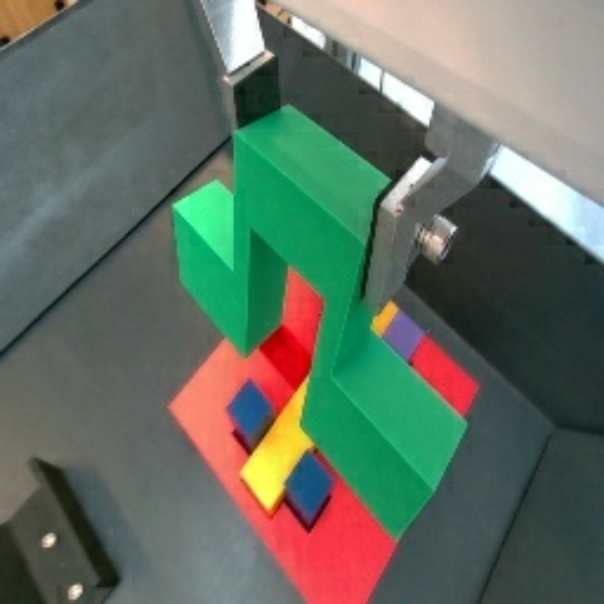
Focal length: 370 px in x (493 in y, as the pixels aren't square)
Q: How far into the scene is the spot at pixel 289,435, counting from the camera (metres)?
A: The camera is 0.340 metres from the spot at pixel 289,435.
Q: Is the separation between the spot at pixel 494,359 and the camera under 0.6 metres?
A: Yes
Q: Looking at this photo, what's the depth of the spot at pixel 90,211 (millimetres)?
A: The depth is 494 millimetres.
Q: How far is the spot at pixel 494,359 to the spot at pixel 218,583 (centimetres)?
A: Roughly 36.5 centimetres.
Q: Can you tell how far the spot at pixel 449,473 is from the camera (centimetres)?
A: The camera is 40.7 centimetres from the spot at pixel 449,473.
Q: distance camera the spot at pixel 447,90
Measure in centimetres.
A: Looks like 6.9 centimetres.
